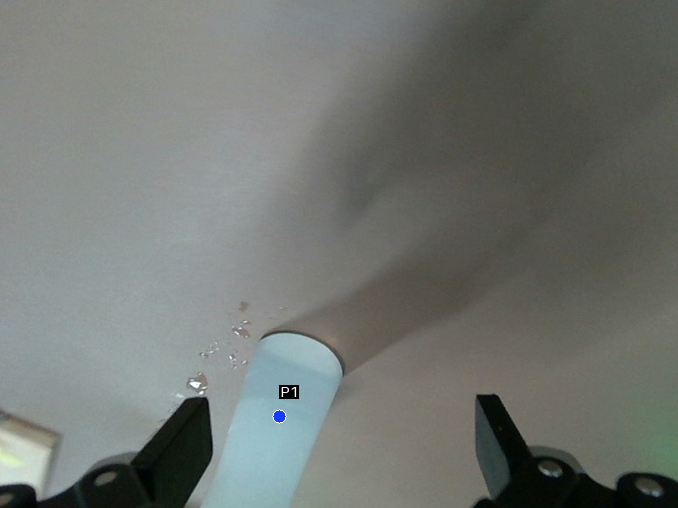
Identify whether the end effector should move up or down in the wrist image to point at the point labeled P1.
Down.
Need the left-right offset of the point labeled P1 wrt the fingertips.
1.8 inches left.
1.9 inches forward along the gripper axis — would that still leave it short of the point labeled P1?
Yes.
